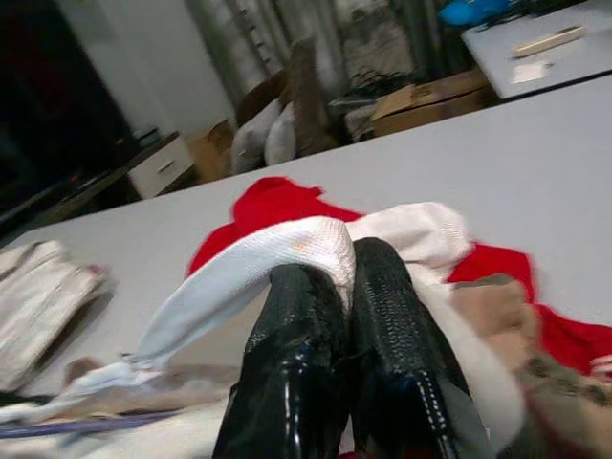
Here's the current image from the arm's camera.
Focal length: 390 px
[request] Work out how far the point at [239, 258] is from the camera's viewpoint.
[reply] approx. 9.5 centimetres
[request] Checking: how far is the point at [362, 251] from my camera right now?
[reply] approx. 8.4 centimetres
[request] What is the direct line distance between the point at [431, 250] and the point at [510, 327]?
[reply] approx. 13.0 centimetres
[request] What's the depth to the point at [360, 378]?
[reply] approx. 6.4 centimetres
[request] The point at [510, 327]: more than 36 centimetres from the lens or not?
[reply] no
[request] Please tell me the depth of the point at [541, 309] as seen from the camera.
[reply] approx. 27.0 centimetres
